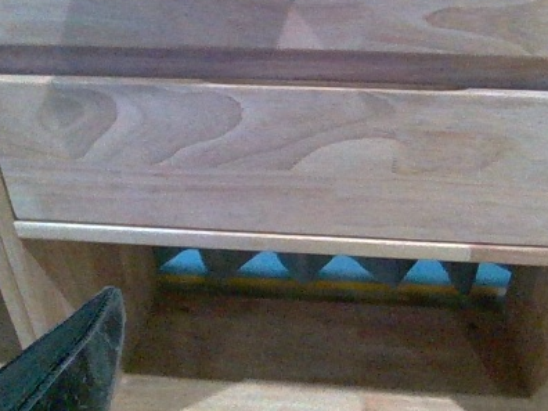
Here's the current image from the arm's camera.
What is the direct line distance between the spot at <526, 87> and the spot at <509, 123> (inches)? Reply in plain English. Somewhere around 1.1 in.
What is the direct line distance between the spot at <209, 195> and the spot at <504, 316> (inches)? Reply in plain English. Somewhere around 22.9 in.
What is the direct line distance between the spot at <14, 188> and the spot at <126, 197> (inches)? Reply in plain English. Somewhere around 4.1 in.
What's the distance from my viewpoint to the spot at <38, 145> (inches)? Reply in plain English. About 18.3 in from the camera.
